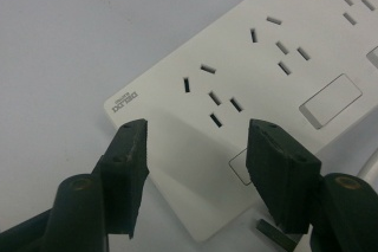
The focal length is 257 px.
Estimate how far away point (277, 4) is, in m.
0.134
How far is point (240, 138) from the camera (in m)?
0.122
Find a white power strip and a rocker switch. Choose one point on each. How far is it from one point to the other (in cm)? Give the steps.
White power strip: at (279, 71), depth ≈ 12.7 cm
Rocker switch: at (331, 101), depth ≈ 12.2 cm
Difference across the image ≈ 2.8 cm
Depth difference = 12.7 − 12.2 = 0.5 cm
Distance = √(difference across the image² + depth difference²) = √(2.8² + 0.5²) = 2.8 cm
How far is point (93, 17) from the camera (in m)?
0.169
